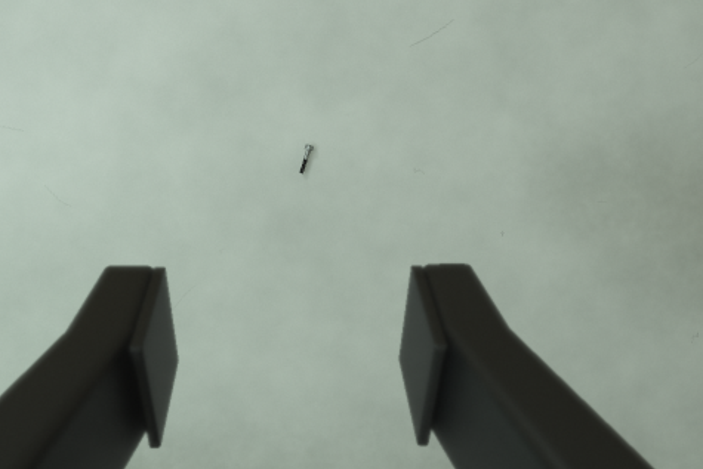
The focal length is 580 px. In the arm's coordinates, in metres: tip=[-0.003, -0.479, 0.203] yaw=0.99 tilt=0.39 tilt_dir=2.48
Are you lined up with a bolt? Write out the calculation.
Bolt: at (305, 159)
Going straight down, the gripper lands at: (275, 162)
Gap right in the image ~ 0.019 m
Gap up in the image ~ 0.002 m
Image right, in the arm's axes = (cos(yaw), sin(yaw)) = (cos(0.99), sin(0.99)) = (0.549, 0.836)
Image up, in the arm's axes = (-sin(yaw), cos(yaw)) = (-0.836, 0.549)
Move = gap right * image right + gap up * image up = 0.019 * (0.549, 0.836) + 0.002 * (-0.836, 0.549) = (0.009, 0.017) m
Target = tip + move = (-0.003, -0.479) + (0.009, 0.017) = (0.006, -0.462) m
Length of the move = sqrt(0.009**2 + 0.017**2) = 0.019 m
Lined up (within 0.02 m)? 0.019 < 0.02, so yes
